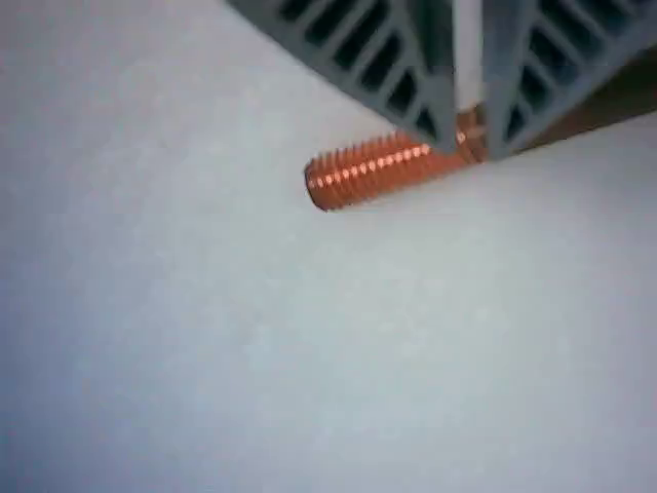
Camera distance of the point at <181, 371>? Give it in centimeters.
16.3 centimeters
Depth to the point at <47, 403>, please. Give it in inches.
6.3 inches
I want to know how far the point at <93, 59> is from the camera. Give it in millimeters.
216 millimeters
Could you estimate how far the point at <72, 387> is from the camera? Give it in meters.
0.162 meters
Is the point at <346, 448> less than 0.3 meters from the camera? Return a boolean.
True
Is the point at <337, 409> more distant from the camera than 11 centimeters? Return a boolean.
True
